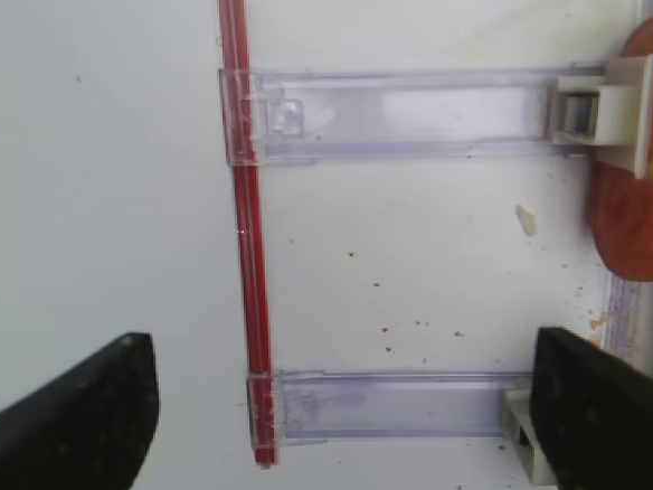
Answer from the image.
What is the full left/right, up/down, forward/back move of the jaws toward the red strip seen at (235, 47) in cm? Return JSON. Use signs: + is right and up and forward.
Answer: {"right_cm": -4, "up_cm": 6, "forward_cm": 13}
